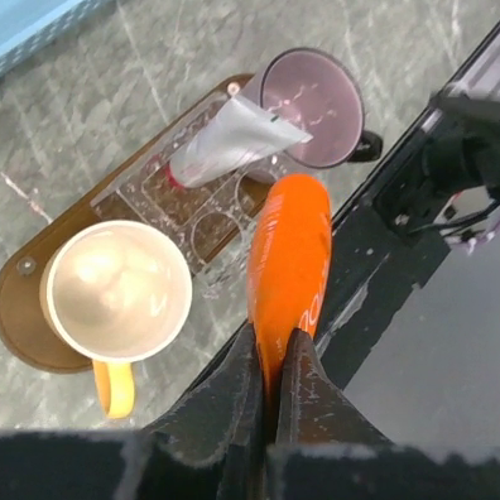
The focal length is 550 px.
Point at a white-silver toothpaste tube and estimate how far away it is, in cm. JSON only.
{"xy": [232, 140], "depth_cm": 32.1}
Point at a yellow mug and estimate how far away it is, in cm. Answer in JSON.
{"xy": [115, 289], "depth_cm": 40.0}
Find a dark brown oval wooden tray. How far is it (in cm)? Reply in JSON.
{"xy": [15, 317], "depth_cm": 36.9}
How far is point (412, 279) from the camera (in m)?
0.592
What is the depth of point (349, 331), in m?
0.545
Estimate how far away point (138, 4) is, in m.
0.447
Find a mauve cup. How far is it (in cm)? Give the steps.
Pixel: (312, 90)
Endpoints: (276, 56), (350, 155)
Span in pixels = sqrt((350 - 276)^2 + (155 - 56)^2) = 124 px
True span ≈ 8.9 cm
Distance = focal length * true span / span in pixels = 550 * 8.9 / 124 = 39.5 cm
